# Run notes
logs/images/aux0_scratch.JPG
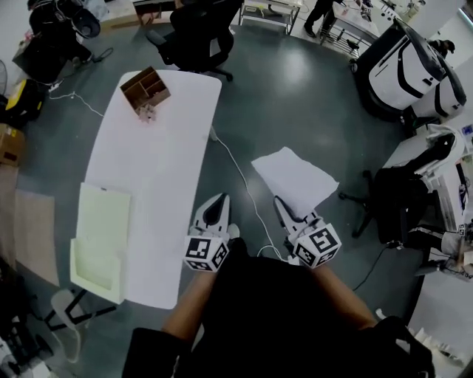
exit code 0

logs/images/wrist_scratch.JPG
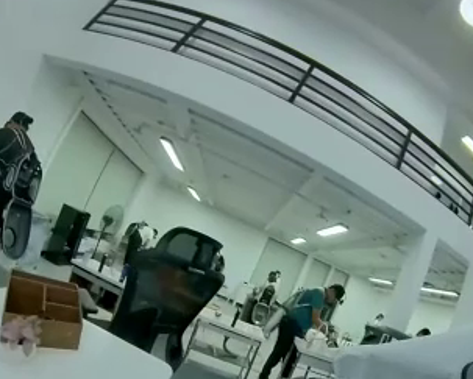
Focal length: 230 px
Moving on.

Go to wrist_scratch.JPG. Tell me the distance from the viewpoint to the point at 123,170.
Approximately 6.14m.
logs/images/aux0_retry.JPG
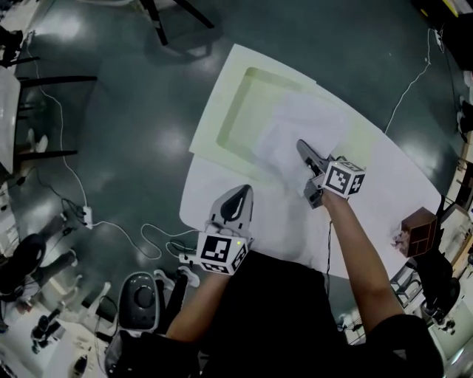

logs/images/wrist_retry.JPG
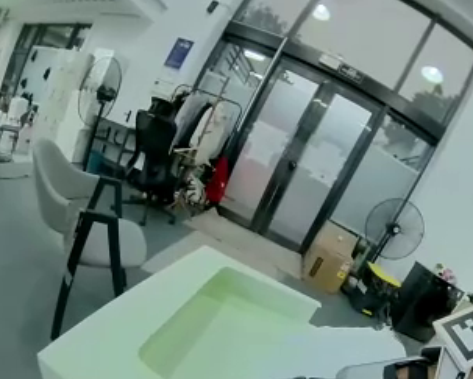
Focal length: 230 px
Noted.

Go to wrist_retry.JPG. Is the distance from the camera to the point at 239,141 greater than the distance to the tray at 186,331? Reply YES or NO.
YES.
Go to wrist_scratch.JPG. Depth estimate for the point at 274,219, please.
Approximately 5.43m.
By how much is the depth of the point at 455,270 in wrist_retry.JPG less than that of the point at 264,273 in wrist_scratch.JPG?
2.77m.
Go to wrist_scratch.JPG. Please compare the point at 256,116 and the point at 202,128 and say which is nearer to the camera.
The point at 256,116.
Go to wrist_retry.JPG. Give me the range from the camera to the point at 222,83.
Approximately 3.64m.
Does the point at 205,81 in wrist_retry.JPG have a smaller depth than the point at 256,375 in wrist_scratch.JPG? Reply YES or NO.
NO.
